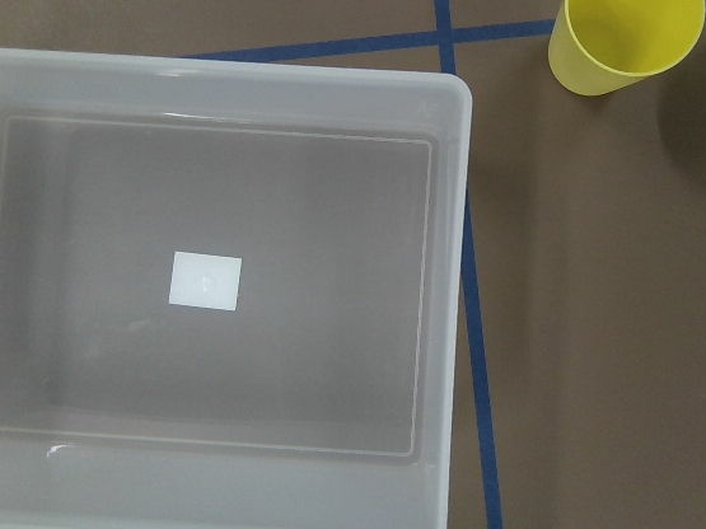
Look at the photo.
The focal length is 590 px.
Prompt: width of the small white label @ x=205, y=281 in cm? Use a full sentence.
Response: For the small white label @ x=205, y=281, the width is 4.4 cm.

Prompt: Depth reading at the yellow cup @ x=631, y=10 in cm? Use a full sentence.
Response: The depth of the yellow cup @ x=631, y=10 is 38.4 cm.

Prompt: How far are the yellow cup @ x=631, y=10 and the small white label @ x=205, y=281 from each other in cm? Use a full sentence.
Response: The vector from the yellow cup @ x=631, y=10 to the small white label @ x=205, y=281 has a length of 33.1 cm.

